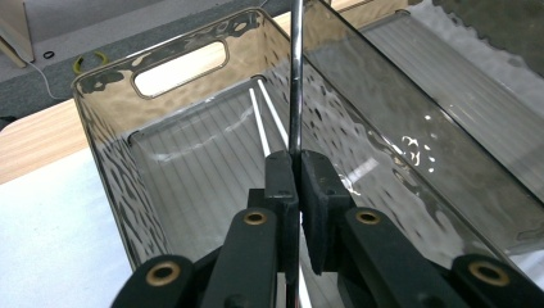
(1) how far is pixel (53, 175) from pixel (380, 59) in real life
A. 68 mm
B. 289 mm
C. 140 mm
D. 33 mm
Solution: B
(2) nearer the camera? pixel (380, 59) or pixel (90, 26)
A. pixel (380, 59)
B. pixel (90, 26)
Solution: A
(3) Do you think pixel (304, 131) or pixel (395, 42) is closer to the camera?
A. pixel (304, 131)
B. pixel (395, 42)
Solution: A
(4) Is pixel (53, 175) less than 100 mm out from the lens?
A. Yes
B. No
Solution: B
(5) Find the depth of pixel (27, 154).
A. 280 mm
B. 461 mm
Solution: A
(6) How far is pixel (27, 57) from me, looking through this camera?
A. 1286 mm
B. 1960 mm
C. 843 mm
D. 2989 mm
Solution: A
